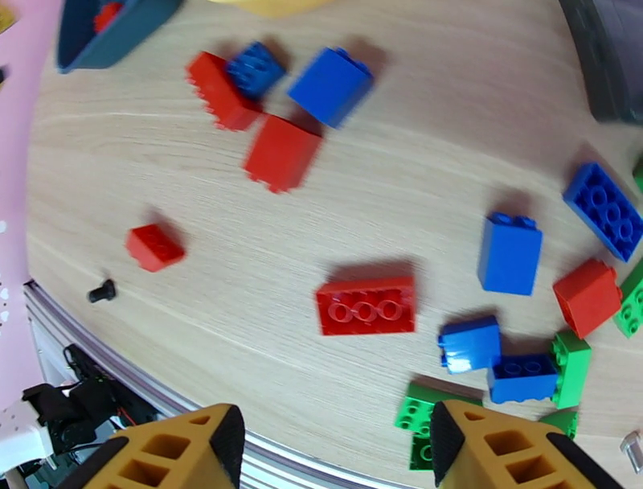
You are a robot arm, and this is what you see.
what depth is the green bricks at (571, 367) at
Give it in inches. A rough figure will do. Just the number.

7

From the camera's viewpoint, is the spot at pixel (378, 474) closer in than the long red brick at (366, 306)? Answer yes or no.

no

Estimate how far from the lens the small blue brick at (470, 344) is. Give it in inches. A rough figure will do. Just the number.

8

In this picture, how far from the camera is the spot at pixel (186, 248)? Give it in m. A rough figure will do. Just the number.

0.27

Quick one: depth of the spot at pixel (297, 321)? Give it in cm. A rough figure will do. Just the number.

25

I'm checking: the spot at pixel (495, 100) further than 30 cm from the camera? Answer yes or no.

no

